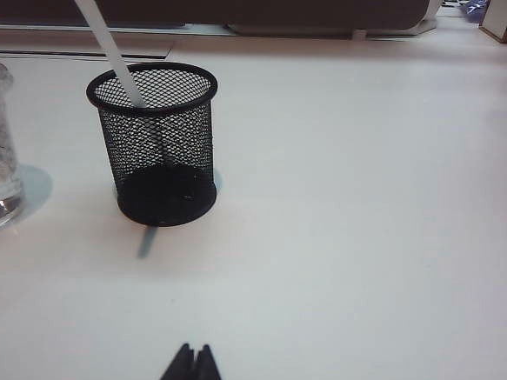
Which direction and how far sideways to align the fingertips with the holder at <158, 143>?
1.8 inches left
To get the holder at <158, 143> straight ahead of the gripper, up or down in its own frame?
down
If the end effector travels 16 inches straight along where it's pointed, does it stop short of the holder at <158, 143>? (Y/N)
N
